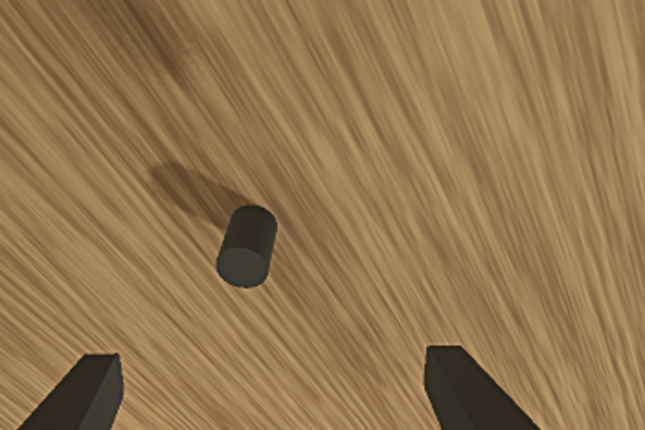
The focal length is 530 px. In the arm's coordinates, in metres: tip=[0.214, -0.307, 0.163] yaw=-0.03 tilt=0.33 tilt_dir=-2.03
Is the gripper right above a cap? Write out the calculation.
Cap: at (247, 247)
Spot straight below the gripper: (300, 199)
Offset right in the image ≈ -0.014 m
Offset up in the image ≈ -0.002 m
Image right, in the arm's axes = (cos(yaw), sin(yaw)) = (cos(-0.03), sin(-0.03)) = (1.000, -0.030)
Image up, in the arm's axes = (-sin(yaw), cos(yaw)) = (0.030, 1.000)
Move = offset right × image right + offset up × image up = -0.014 × (1.000, -0.030) + (-0.002) × (0.030, 1.000) = (-0.014, -0.002) m
Target = tip + move = (0.214, -0.307) + (-0.014, -0.002) = (0.200, -0.309) m
Length of the move = √((-0.014)² + (-0.002)²) = 0.014 m
Lined up (within 0.02 m)? 0.014 < 0.02, so yes
